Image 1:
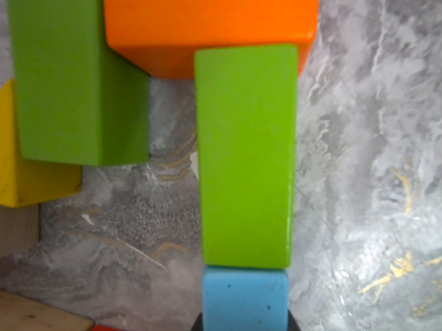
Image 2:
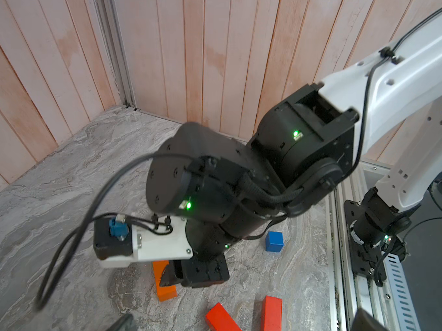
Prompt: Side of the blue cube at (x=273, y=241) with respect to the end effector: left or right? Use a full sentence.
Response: Compared with the jaws, the blue cube at (x=273, y=241) is off to the right.

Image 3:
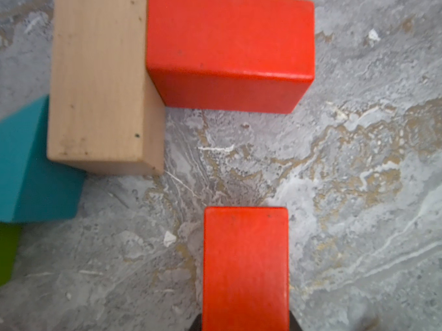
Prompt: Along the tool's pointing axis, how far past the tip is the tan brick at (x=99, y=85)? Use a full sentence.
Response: Ignoring sideways offset, the tan brick at (x=99, y=85) is ahead of the fingertips along the tool axis by 16 mm.

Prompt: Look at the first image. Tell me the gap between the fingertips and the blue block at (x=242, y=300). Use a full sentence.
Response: The gap from the gripper tips to the blue block at (x=242, y=300) is around 31 mm.

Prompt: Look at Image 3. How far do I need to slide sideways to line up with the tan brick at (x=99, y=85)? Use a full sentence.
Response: Relative to the jaws, the side-to-side position of the tan brick at (x=99, y=85) is 47 mm to the left.

